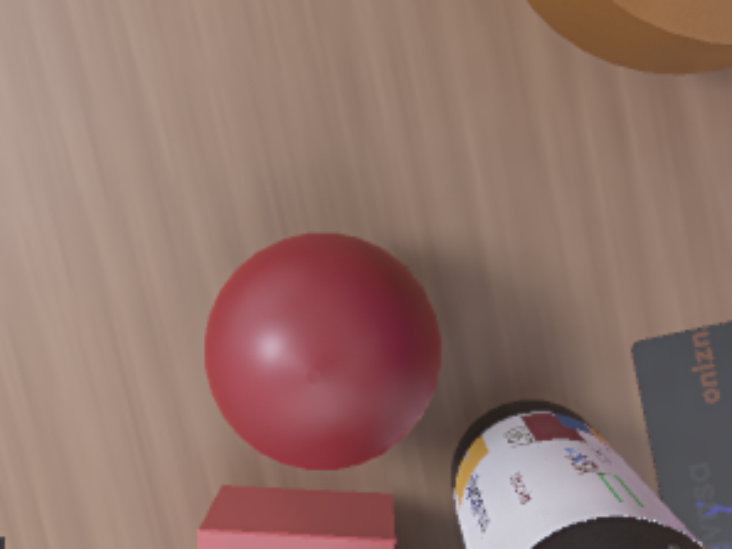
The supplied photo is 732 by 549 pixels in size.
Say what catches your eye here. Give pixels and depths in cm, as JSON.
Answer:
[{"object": "ball", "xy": [321, 350], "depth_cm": 19.0}]

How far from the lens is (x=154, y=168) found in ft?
0.82

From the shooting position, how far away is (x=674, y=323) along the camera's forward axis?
25.3 centimetres

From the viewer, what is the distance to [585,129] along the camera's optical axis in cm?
24.8

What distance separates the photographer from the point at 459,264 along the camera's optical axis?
25.2cm

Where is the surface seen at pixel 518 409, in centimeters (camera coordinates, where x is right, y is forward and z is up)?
(4.6, 24.7, -4.1)

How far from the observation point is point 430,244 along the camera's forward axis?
0.825 feet

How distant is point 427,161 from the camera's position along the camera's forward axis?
0.25 meters

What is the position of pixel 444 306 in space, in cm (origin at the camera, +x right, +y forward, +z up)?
(2.5, 25.3, -1.0)

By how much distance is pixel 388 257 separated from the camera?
21.3 centimetres

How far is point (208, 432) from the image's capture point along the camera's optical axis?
10.18 inches

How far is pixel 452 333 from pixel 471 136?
0.06m
